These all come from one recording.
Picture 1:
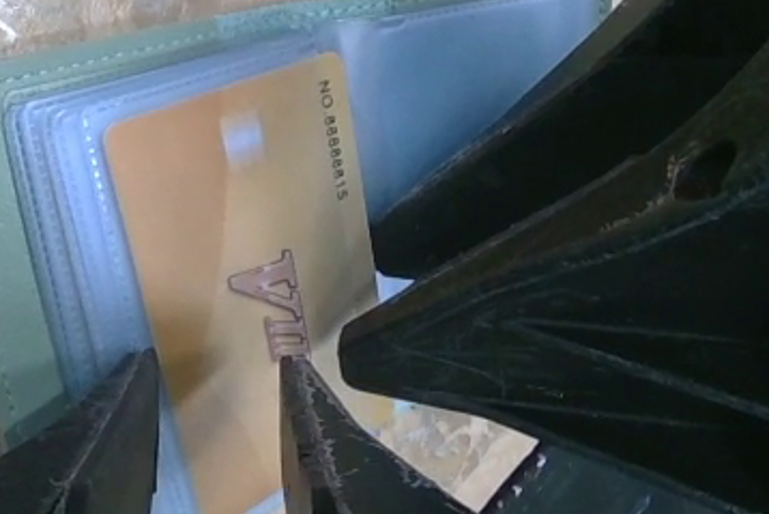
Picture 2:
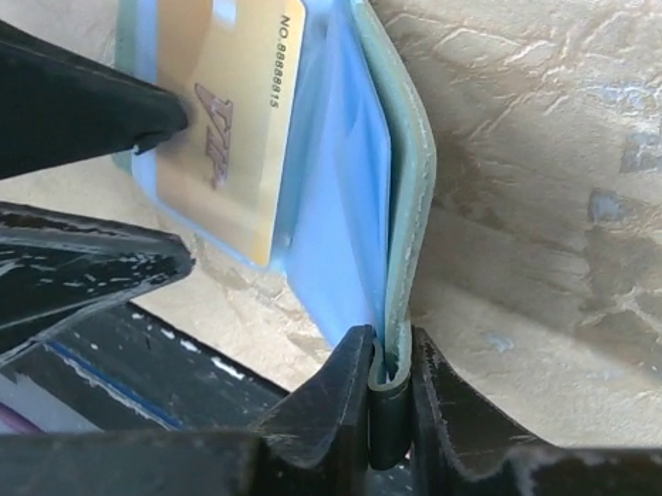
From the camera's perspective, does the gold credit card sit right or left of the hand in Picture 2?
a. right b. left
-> b
